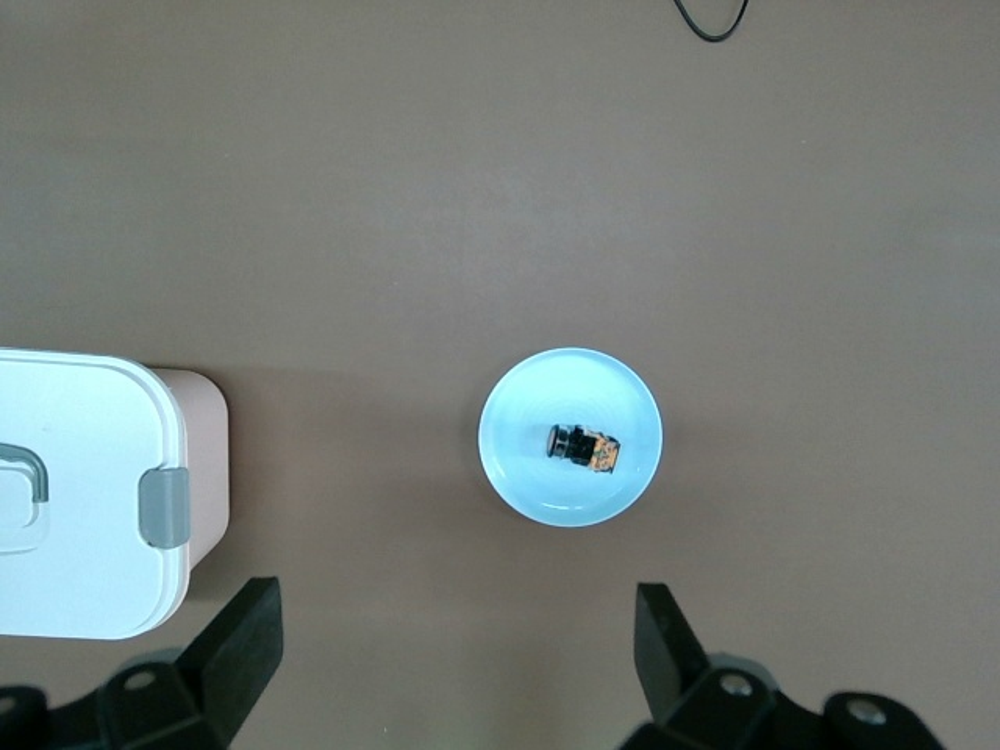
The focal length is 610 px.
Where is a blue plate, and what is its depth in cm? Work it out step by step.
Pixel: (560, 386)
Edges: (478, 437), (661, 437)
Span in pixels = 661 - 478 = 183 px
Actual span ~ 18.4 cm
Distance = focal length * actual span / span in pixels = 610 * 18.4 / 183 = 61.3 cm
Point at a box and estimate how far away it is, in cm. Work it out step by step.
Pixel: (113, 444)
Edges: (114, 358), (114, 638)
Span in pixels = 638 - 358 = 280 px
Actual span ~ 23.4 cm
Distance = focal length * actual span / span in pixels = 610 * 23.4 / 280 = 51.0 cm
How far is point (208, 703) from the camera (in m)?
0.114
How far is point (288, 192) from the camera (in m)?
0.605
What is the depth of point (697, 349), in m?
0.613
